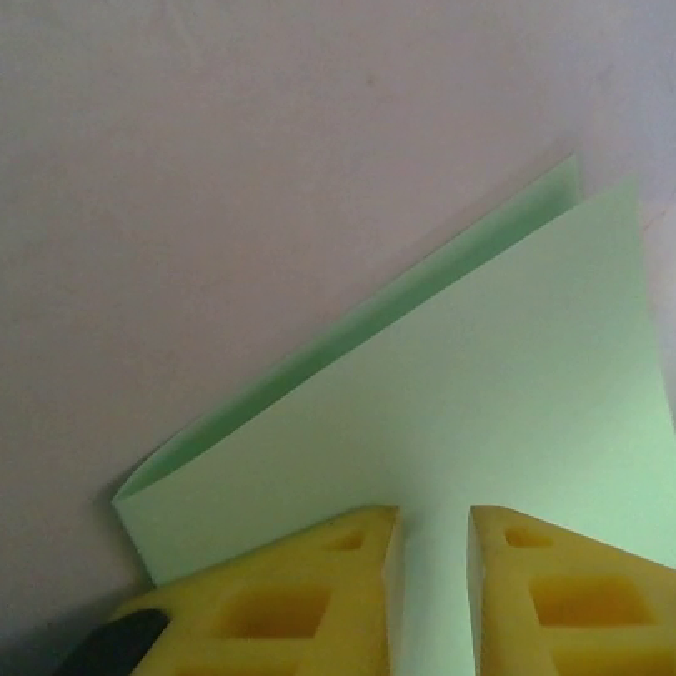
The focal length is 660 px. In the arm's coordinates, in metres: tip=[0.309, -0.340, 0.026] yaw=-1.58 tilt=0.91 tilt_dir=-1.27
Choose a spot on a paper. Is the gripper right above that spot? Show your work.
Paper: at (513, 392)
Spot straight below the gripper: (381, 516)
Gap right in the image ≈ 0.036 m
Gap up in the image ≈ 0.010 m
Image right, in the arm's axes = (cos(yaw), sin(yaw)) = (cos(-1.58), sin(-1.58)) = (-0.009, -1.000)
Image up, in the arm's axes = (-sin(yaw), cos(yaw)) = (1.000, -0.009)
Move = gap right × image right + gap up × image up = 0.036 × (-0.009, -1.000) + 0.010 × (1.000, -0.009) = (0.010, -0.036) m
New position = tip + move = (0.309, -0.340) + (0.010, -0.036) = (0.319, -0.376) m
Distance to move = √(0.010² + (-0.036)²) = 0.037 m
Lined up (within 0.02 m)? 0.037 ≥ 0.02, so no
